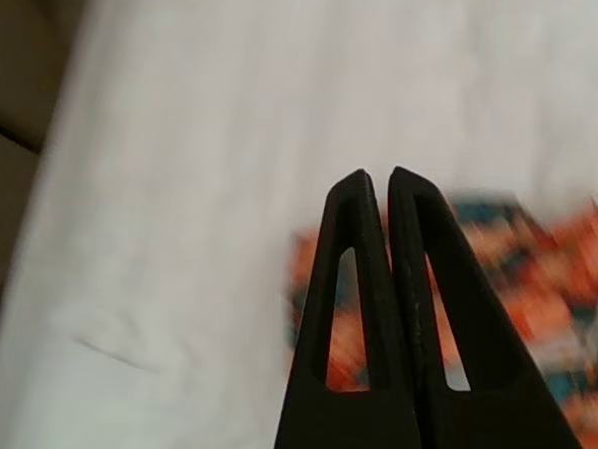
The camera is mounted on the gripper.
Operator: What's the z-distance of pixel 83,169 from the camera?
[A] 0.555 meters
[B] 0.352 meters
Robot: [A] 0.555 meters
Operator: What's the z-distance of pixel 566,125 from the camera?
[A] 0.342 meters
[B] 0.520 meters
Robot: [B] 0.520 meters
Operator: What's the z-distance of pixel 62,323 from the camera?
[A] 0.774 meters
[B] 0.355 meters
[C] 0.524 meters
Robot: [C] 0.524 meters
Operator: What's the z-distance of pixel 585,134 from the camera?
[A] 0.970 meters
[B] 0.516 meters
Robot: [B] 0.516 meters
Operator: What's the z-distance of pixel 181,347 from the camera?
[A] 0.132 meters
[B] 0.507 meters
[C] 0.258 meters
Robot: [B] 0.507 meters
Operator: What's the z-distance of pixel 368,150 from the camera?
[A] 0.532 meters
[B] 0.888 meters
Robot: [A] 0.532 meters
